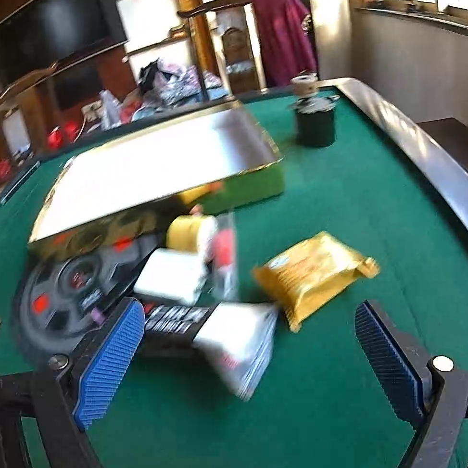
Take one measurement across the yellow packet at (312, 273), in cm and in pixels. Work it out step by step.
True size ≈ 7.3 cm
Edges: (273, 301), (350, 247)
Apparent size = √((350 - 273)² + (301 - 247)²) = 94 px
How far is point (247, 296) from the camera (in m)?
0.238
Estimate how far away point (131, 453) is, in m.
0.148
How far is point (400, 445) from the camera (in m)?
0.125
